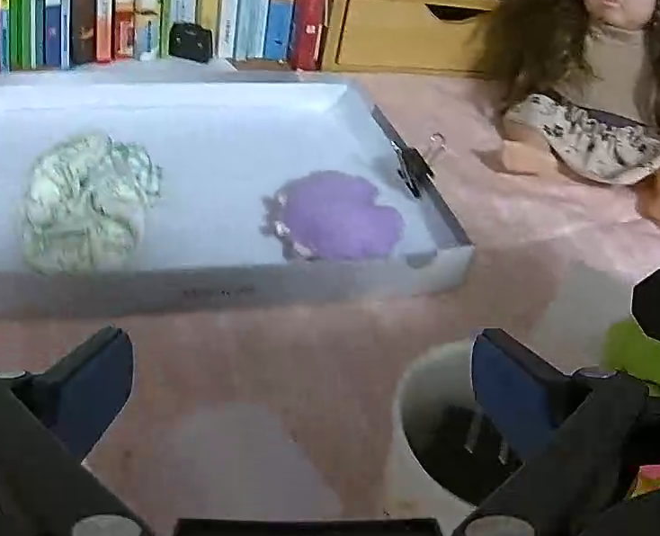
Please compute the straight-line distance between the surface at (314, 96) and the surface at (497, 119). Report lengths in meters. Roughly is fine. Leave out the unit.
0.18
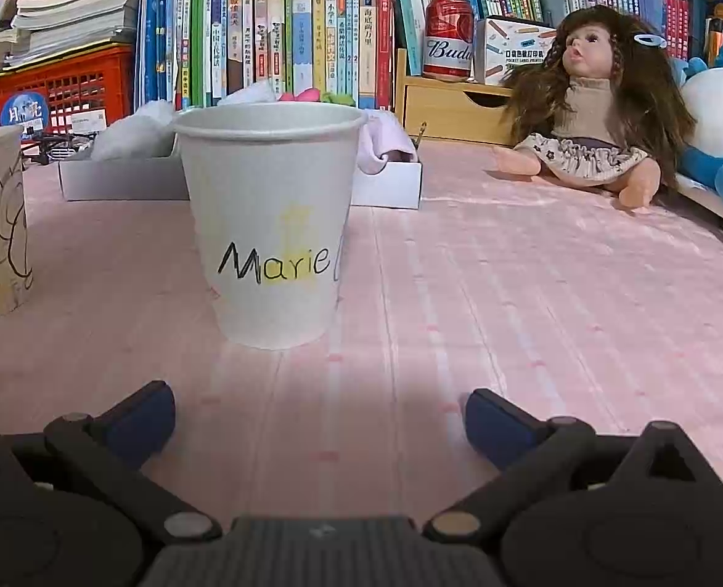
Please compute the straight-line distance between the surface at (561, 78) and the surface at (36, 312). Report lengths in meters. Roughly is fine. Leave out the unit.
0.53
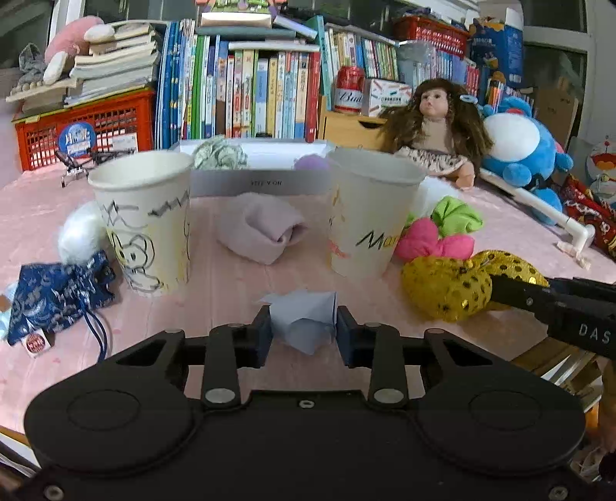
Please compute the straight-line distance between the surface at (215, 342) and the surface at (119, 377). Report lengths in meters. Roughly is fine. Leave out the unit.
0.03
